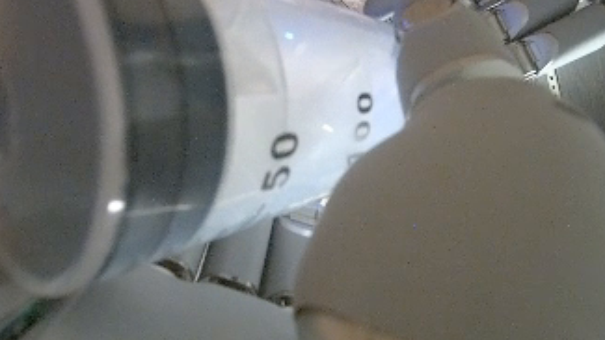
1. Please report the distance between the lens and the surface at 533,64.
Around 20.6 centimeters.
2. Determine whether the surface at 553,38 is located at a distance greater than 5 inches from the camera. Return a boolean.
True
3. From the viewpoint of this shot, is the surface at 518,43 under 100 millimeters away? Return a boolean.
False
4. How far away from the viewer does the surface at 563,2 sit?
The depth is 20.1 centimeters.
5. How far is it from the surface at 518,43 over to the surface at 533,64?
About 1.1 centimeters, straight-line.
